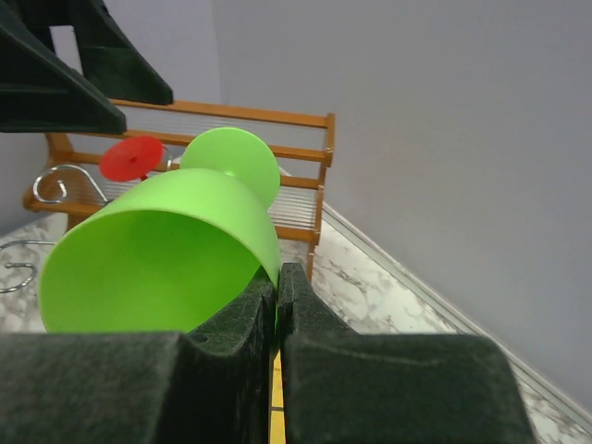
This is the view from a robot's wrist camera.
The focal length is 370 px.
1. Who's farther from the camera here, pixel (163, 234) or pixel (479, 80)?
pixel (479, 80)
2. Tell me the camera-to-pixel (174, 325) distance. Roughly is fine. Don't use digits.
seventeen centimetres
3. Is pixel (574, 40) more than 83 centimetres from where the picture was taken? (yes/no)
no
